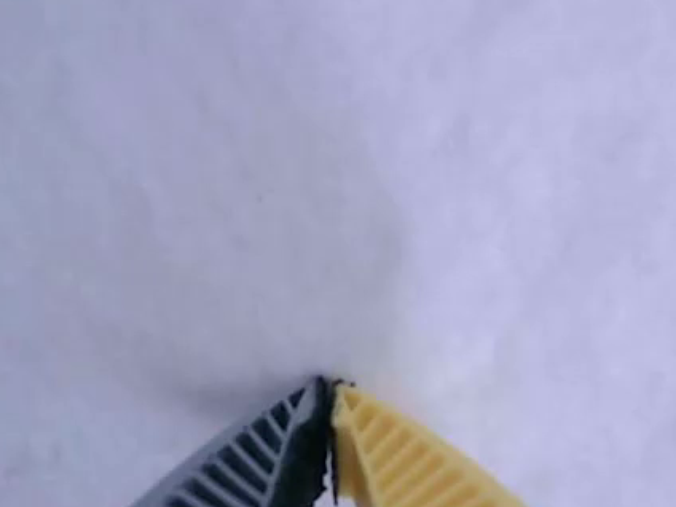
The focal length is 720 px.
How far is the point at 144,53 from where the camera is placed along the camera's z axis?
0.114m

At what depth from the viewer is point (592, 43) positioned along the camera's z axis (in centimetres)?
11.2

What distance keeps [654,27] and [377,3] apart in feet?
0.142

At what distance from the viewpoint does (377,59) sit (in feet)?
0.371

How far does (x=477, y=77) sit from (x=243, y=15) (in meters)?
0.037

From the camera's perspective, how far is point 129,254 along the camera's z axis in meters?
0.120

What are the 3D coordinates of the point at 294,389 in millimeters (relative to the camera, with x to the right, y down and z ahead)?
(-7, 23, 121)

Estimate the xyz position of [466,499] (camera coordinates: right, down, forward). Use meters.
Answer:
(0.017, 0.032, 0.092)

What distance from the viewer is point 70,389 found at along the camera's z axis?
0.125 metres

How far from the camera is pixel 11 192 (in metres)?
0.119

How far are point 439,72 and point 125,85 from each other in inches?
1.92

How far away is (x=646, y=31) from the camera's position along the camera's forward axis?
0.111 m

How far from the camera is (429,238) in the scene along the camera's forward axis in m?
0.117

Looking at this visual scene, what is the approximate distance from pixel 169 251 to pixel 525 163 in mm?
59

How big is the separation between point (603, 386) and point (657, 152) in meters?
0.040

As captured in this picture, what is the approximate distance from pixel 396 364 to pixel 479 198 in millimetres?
31

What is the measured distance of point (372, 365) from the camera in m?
0.120

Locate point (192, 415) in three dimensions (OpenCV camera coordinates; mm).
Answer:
(-25, 28, 124)
